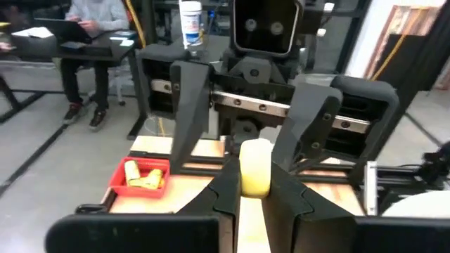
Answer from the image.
**Am I right that the yellow stick at (256, 169) is wider than 3 centimetres? Reply YES or NO.**
NO

**longest dimension the yellow stick at (256, 169)
[centimeters] A rough figure will do. Write numbers in words.**
Two centimetres

**What distance is the yellow stick at (256, 169) from the camera at? [centimeters] A rough figure will do. Write numbers in words.**
Nine centimetres

